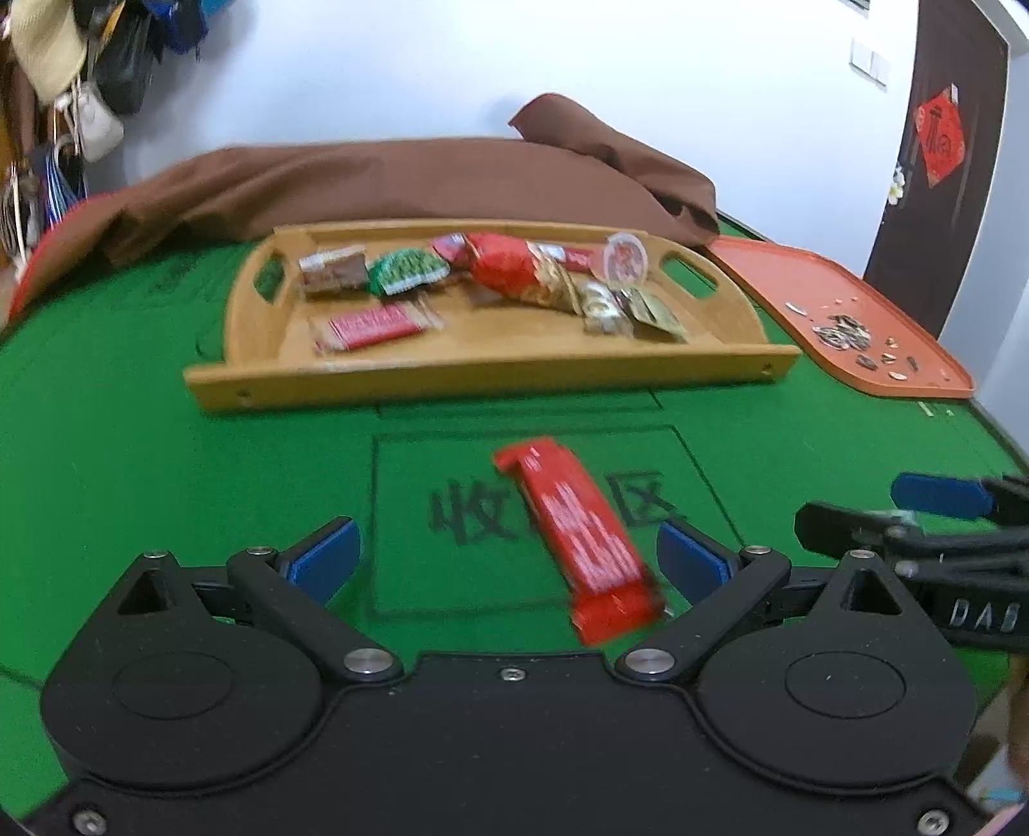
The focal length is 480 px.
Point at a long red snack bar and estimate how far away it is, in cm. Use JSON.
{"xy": [579, 534], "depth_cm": 17.2}
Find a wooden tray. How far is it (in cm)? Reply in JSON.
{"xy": [489, 367], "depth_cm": 24.1}
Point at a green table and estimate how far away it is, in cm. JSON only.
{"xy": [129, 463], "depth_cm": 18.4}
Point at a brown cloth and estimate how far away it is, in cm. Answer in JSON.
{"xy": [386, 181], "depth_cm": 44.2}
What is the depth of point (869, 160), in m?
0.965
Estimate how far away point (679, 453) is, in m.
0.237
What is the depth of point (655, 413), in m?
0.263
